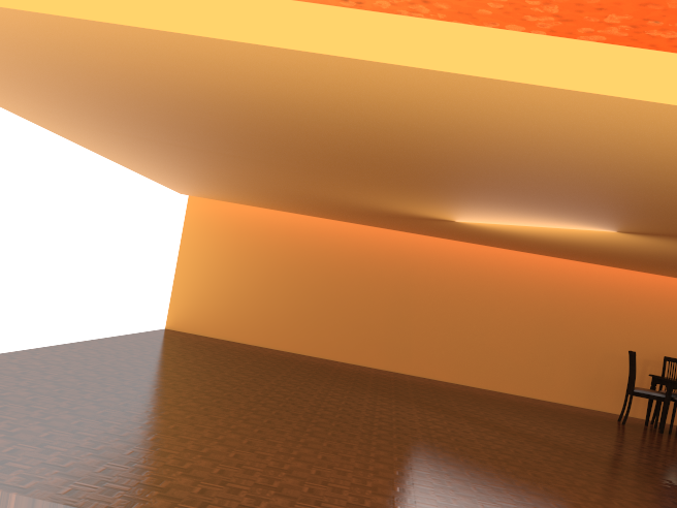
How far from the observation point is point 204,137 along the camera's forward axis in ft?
19.0

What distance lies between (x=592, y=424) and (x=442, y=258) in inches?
115

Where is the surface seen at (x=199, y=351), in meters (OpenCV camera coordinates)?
(-1.46, 1.03, 9.52)

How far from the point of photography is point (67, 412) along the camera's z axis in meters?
4.86

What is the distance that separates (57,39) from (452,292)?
27.3ft

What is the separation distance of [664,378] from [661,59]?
758cm

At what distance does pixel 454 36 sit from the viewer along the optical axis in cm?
316

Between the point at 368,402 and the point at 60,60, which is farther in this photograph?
the point at 368,402

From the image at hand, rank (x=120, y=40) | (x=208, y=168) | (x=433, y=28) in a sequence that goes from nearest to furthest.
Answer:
1. (x=433, y=28)
2. (x=120, y=40)
3. (x=208, y=168)

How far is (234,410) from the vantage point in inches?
237

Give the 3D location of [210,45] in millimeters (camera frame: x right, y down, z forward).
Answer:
(-468, -755, 3328)

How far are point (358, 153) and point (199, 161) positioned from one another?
88.1 inches

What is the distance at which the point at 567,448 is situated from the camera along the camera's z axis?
7.26m

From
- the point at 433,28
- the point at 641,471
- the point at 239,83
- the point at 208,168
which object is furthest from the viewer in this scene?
the point at 208,168

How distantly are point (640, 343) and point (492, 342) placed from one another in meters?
1.74

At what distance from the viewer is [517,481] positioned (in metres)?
5.38

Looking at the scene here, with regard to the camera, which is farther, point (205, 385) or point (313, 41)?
point (205, 385)

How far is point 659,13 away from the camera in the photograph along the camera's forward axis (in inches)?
376

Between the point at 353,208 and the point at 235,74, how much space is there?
5312 millimetres

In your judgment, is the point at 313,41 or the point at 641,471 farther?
the point at 641,471

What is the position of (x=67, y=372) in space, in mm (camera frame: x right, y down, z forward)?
(-1913, 834, 6324)

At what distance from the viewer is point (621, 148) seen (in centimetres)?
395

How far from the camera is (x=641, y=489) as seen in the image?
593 centimetres
